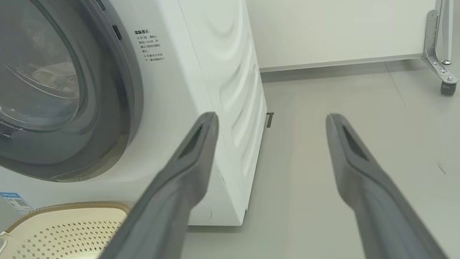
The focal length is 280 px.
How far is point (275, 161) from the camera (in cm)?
74.8
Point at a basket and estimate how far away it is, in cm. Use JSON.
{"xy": [56, 240], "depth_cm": 56.2}
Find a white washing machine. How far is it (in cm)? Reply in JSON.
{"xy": [73, 42], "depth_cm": 33.4}
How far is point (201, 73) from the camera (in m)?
0.431
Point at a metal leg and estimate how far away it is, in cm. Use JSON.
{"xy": [431, 60], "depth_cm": 92.5}
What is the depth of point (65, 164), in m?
0.431
